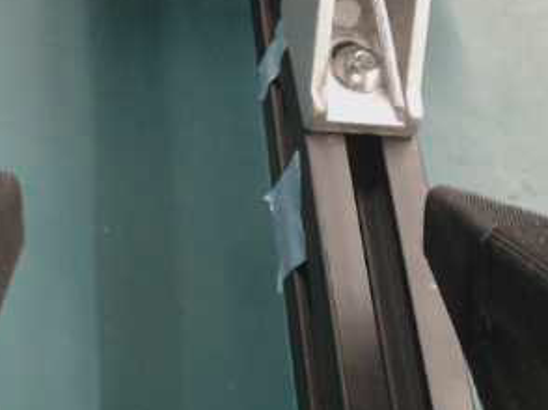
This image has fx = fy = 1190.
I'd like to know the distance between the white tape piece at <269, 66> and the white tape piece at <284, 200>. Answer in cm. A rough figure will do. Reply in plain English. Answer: It comes to 3 centimetres.
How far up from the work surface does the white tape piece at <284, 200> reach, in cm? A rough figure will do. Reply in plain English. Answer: It stands 3 centimetres high.
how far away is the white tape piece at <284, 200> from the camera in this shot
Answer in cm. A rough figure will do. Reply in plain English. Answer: About 19 centimetres.
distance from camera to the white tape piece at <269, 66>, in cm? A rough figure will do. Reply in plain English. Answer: I'd say 21 centimetres.
